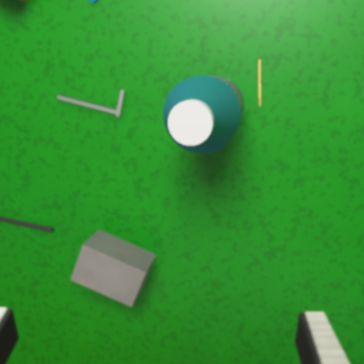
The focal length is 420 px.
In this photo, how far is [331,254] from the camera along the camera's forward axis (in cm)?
48.2

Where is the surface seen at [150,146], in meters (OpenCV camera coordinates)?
(-0.036, -0.042, 0.488)

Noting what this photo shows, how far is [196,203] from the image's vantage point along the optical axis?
495 mm

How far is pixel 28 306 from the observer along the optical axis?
1.877 ft

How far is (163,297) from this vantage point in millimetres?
534

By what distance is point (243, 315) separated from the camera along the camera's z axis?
1.709ft

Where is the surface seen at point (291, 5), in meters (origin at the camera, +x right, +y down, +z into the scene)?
(0.113, -0.182, 0.426)

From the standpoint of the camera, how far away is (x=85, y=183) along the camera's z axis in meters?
0.513

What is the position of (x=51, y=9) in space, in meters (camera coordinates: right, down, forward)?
(-0.145, -0.191, 0.469)

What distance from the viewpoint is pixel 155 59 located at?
46.2 cm

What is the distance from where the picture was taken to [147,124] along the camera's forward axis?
48.2 cm

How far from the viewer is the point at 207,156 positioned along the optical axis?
0.479m
